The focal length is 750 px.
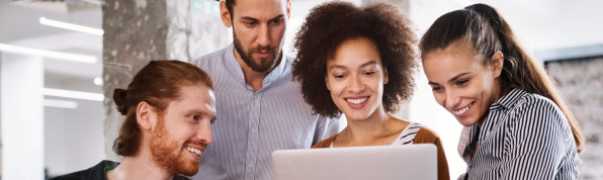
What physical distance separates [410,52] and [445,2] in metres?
3.58

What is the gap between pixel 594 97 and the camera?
6864 mm

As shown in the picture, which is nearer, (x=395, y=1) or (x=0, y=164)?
(x=0, y=164)

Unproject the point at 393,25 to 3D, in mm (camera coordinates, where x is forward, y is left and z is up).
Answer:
(2510, -301, 212)

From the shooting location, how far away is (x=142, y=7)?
413cm

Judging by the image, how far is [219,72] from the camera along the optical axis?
2.73 meters

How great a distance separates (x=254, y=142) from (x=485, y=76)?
843 millimetres

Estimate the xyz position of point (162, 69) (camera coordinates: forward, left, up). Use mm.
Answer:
(2368, 439, 66)

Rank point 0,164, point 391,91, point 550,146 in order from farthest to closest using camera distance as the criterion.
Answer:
point 0,164, point 391,91, point 550,146

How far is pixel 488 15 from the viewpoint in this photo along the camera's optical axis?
231 cm

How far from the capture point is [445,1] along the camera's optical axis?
238 inches

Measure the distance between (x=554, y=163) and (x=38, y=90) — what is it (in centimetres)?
234

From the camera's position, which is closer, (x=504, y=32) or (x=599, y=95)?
(x=504, y=32)

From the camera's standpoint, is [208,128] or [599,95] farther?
[599,95]

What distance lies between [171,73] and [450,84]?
857 millimetres

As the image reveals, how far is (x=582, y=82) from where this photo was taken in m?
6.99

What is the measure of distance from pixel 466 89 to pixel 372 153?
0.44m

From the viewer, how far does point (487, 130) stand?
87.2 inches

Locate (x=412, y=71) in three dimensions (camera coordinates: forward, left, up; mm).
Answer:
(2631, -382, 65)

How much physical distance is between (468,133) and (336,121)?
0.54m

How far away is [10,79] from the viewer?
10.9 feet

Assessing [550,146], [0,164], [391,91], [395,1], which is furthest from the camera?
[395,1]

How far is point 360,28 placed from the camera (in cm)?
246
